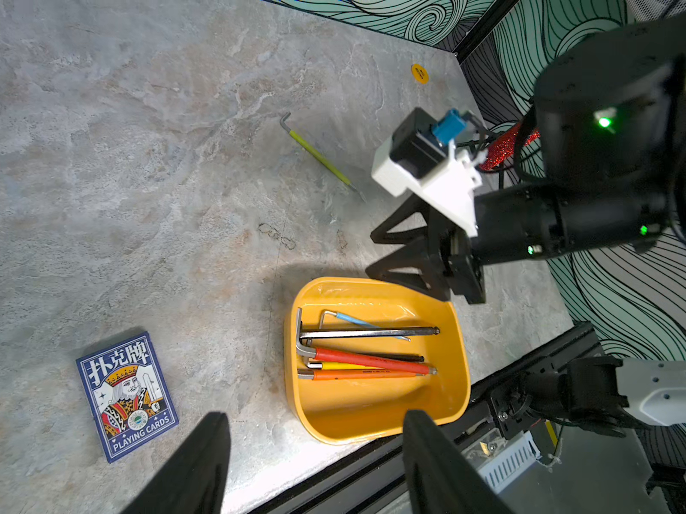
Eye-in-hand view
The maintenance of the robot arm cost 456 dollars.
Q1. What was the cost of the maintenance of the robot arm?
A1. The maintenance of the robot arm cost 456 dollars.

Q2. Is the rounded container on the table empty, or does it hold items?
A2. The container holds several items.

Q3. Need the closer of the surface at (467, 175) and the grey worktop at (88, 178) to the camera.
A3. surface at (467, 175)

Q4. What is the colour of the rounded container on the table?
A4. Yellow

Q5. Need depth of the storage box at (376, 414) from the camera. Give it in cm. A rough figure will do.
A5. 36

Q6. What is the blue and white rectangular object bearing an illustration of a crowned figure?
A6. It is a pack of playing cards.

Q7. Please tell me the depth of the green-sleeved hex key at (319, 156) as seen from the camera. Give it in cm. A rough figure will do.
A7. 47

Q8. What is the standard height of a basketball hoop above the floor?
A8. 10 feet (about 3.05 metres)

